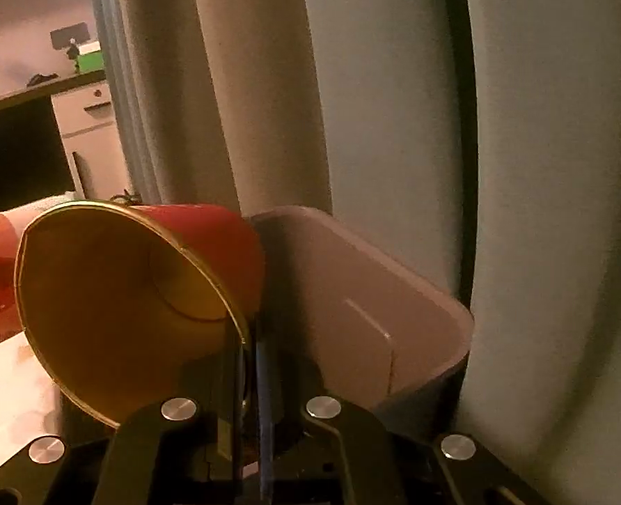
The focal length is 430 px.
How do the point at 374,101 and the point at 85,303 compare, which is closer to the camera?
Answer: the point at 85,303
For this image, determine the depth of the point at 79,421.
Answer: about 22.0 centimeters
Tell which is farther away: the point at 97,159 or the point at 571,150.
Answer: the point at 97,159
Depth reading at the point at 581,187?
Answer: about 12.9 centimeters
